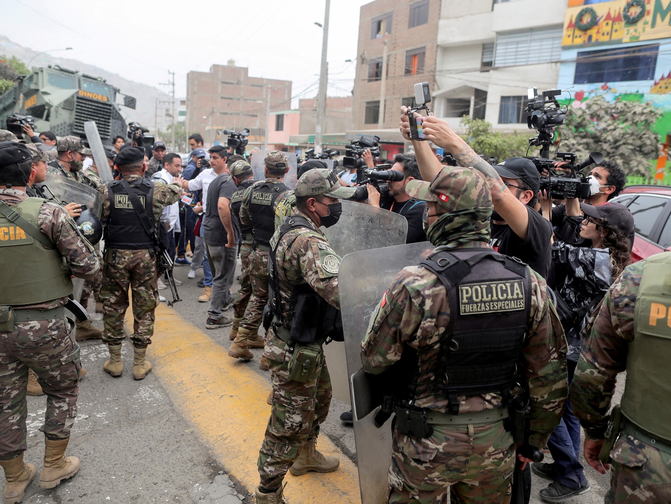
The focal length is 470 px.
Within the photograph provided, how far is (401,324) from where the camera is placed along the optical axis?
5.81ft

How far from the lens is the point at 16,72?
32.2m

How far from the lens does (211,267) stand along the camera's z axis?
6.66 m

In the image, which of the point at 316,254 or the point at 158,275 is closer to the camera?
the point at 316,254

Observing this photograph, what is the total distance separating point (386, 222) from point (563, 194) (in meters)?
1.22

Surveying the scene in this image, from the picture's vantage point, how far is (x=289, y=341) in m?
2.67

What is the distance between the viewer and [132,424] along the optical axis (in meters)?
3.52

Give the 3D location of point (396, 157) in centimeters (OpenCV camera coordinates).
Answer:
(61, -94, 467)

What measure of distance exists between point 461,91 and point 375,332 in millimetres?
27361

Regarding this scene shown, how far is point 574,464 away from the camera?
2809 mm

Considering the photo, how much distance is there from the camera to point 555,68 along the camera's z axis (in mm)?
21758

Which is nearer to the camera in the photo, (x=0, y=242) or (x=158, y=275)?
(x=0, y=242)

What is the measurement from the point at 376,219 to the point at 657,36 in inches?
852

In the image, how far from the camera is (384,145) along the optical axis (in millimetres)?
29276

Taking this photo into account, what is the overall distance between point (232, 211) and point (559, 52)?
21578 millimetres

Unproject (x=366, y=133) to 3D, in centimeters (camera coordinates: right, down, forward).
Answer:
(193, -750, 2961)

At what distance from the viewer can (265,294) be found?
4614 millimetres

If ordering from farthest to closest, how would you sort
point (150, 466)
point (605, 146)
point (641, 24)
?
1. point (641, 24)
2. point (605, 146)
3. point (150, 466)

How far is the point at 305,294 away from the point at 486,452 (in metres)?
1.24

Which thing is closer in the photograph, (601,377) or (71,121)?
(601,377)

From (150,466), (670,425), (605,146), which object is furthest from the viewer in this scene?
(605,146)

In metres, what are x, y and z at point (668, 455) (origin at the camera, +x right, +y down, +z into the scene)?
(1.11, 0.68, 1.55)

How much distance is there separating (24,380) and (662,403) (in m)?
3.24
